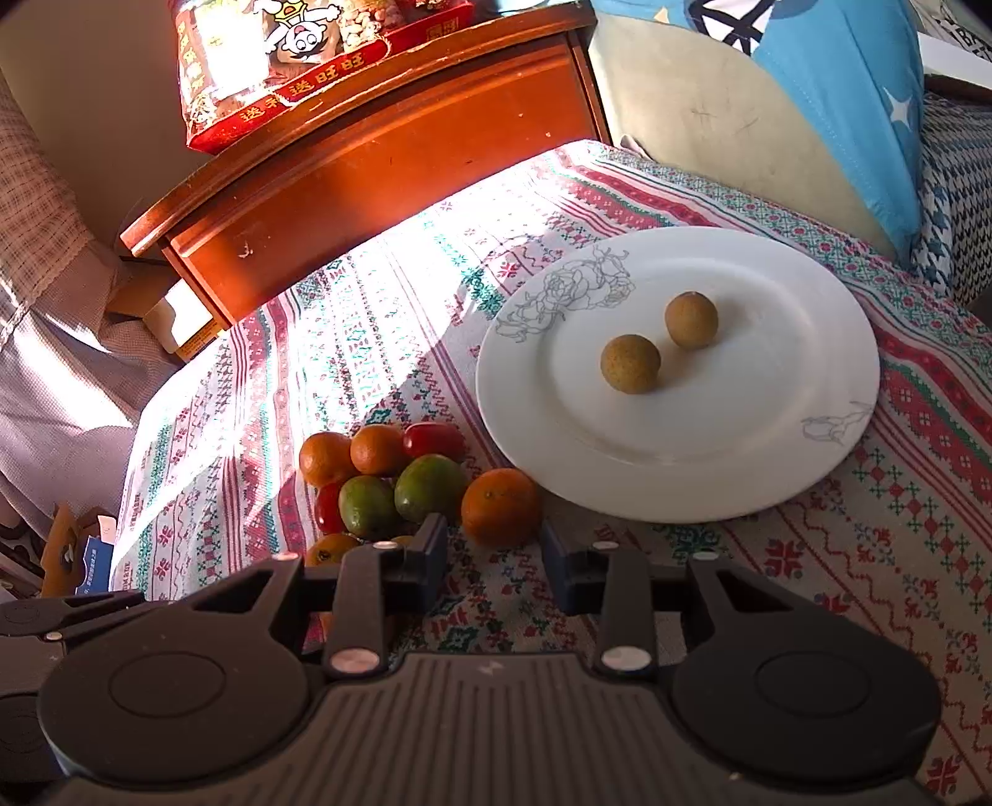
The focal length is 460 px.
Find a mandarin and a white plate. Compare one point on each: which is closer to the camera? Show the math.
Mandarin: pixel (501, 507), depth ≈ 16.9 cm
White plate: pixel (806, 447), depth ≈ 14.4 cm
Depths: 14.4 < 16.9
Answer: white plate
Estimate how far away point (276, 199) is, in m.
0.352
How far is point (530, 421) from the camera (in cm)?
20.5
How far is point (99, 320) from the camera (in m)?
0.420
